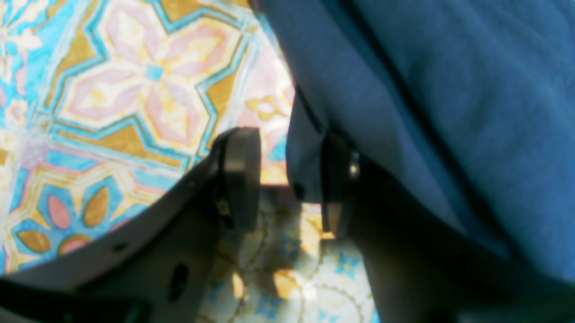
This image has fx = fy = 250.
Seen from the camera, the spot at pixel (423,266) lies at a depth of 5.7 centimetres.
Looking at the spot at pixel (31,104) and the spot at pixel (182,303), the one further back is the spot at pixel (31,104).
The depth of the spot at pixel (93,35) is 10.9 centimetres.
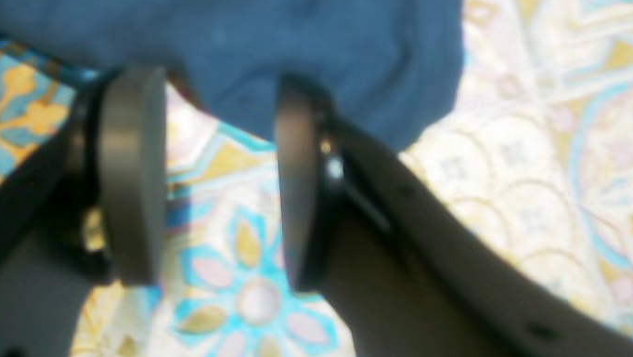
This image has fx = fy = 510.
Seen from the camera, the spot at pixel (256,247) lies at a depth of 19.7 centimetres.
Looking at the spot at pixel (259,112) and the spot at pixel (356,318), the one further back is the spot at pixel (259,112).
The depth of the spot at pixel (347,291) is 9.6 centimetres.
